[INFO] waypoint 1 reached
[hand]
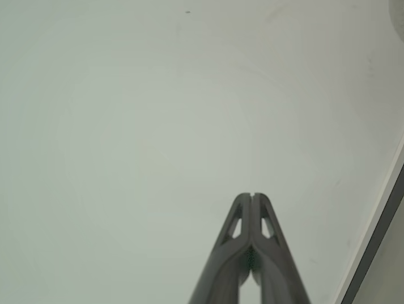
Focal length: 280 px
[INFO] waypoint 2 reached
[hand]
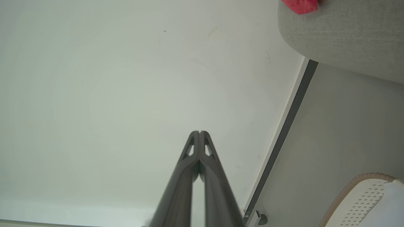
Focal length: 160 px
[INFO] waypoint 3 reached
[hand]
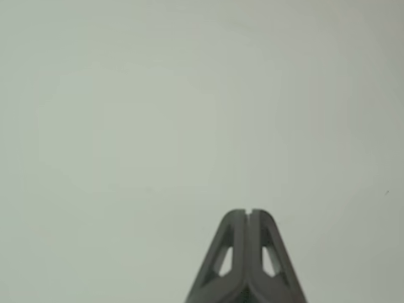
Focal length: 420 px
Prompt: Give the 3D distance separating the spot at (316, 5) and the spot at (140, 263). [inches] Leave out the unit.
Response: 20.6

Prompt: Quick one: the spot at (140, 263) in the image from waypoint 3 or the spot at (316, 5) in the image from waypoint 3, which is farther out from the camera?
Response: spot at (140, 263) in the image from waypoint 3

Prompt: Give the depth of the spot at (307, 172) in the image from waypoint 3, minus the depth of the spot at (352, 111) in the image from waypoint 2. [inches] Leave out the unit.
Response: 8.4

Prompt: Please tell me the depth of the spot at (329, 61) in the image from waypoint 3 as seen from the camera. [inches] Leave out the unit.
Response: 23.3

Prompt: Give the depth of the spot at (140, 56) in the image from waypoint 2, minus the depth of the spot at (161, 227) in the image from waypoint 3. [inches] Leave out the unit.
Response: -7.3

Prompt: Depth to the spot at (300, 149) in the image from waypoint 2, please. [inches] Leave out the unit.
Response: 26.0

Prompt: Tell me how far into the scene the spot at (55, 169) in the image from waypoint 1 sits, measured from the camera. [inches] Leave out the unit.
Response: 28.7

